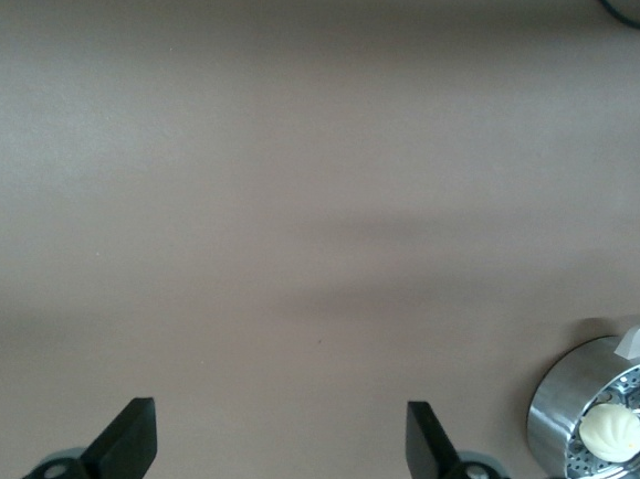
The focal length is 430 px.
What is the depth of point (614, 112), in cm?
53.1
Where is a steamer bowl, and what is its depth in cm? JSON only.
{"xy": [560, 414], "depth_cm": 53.9}
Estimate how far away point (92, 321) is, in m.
0.489
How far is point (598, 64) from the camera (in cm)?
51.6
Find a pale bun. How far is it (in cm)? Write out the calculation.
Position in the image: (611, 430)
Edge pixels: (592, 453), (633, 411)
Apparent size = √((633 − 592)² + (453 − 411)²) = 59 px
Physical size ≈ 8.0 cm
Distance from the camera = focal length × physical size / apparent size = 430 × 8.0 / 59 = 58.3 cm
